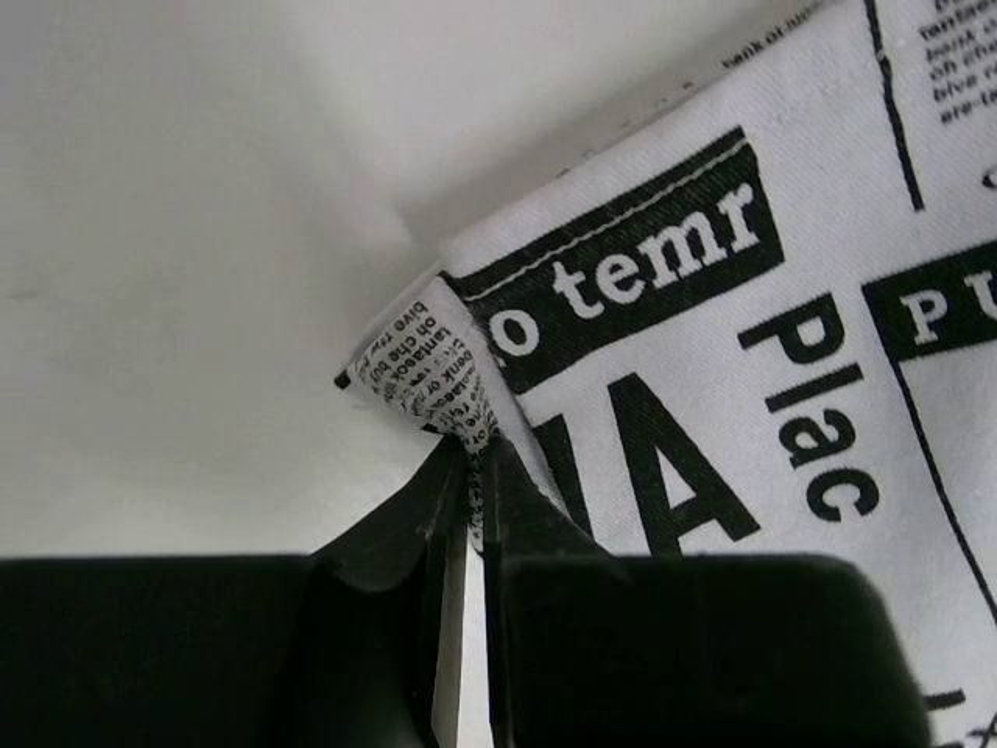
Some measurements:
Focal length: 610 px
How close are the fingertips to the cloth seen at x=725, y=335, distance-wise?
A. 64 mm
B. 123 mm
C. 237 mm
A. 64 mm

